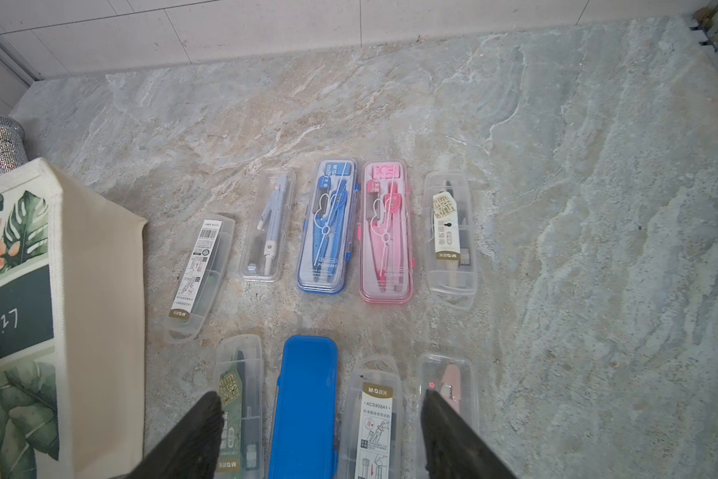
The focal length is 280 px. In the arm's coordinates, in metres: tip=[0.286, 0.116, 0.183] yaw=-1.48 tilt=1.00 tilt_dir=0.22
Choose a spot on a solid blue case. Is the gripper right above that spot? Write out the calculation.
Solid blue case: pixel (302, 450)
Where the gripper would land: (357, 408)
Error right in the picture ≈ -0.046 m
Error up in the picture ≈ -0.029 m
Picture right, in the arm's axes = (cos(yaw), sin(yaw)) = (cos(-1.48), sin(-1.48)) = (0.091, -0.996)
Picture up, in the arm's axes = (-sin(yaw), cos(yaw)) = (0.996, 0.091)
Move = error right × picture right + error up × picture up = -0.046 × (0.091, -0.996) + (-0.029) × (0.996, 0.091) = (-0.033, 0.043) m
New position = tip + move = (0.286, 0.116) + (-0.033, 0.043) = (0.253, 0.159) m
Distance to move = √((-0.033)² + 0.043²) = 0.054 m
Lined up (within 0.02 m)? 0.054 ≥ 0.02, so no
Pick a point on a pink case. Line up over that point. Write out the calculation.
Pink case: pixel (383, 229)
Where the gripper would land: (357, 408)
Error right in the picture ≈ 0.038 m
Error up in the picture ≈ 0.152 m
Picture right, in the arm's axes = (cos(yaw), sin(yaw)) = (cos(-1.48), sin(-1.48)) = (0.091, -0.996)
Picture up, in the arm's axes = (-sin(yaw), cos(yaw)) = (0.996, 0.091)
Move = error right × picture right + error up × picture up = 0.038 × (0.091, -0.996) + 0.152 × (0.996, 0.091) = (0.155, -0.024) m
New position = tip + move = (0.286, 0.116) + (0.155, -0.024) = (0.441, 0.092) m
Distance to move = √(0.155² + (-0.024)²) = 0.157 m
Lined up before the move (within 0.02 m)? 0.157 ≥ 0.02, so no
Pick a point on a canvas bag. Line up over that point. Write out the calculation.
Canvas bag: pixel (36, 261)
Where the gripper would land: (357, 408)
Error right in the picture ≈ -0.269 m
Error up in the picture ≈ 0.102 m
Picture right, in the arm's axes = (cos(yaw), sin(yaw)) = (cos(-1.48), sin(-1.48)) = (0.091, -0.996)
Picture up, in the arm's axes = (-sin(yaw), cos(yaw)) = (0.996, 0.091)
Move = error right × picture right + error up × picture up = -0.269 × (0.091, -0.996) + 0.102 × (0.996, 0.091) = (0.077, 0.277) m
New position = tip + move = (0.286, 0.116) + (0.077, 0.277) = (0.363, 0.393) m
Distance to move = √(0.077² + 0.277²) = 0.288 m
Lined up before the move (within 0.02 m)? 0.288 ≥ 0.02, so no
